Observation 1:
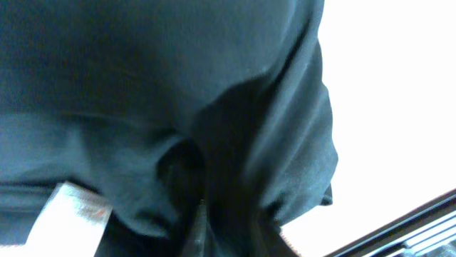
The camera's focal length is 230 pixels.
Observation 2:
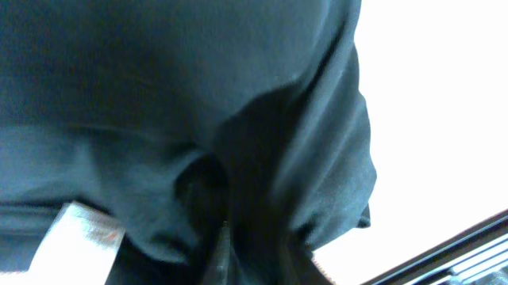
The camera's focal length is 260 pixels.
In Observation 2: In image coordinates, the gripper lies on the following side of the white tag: right.
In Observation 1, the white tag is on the left.
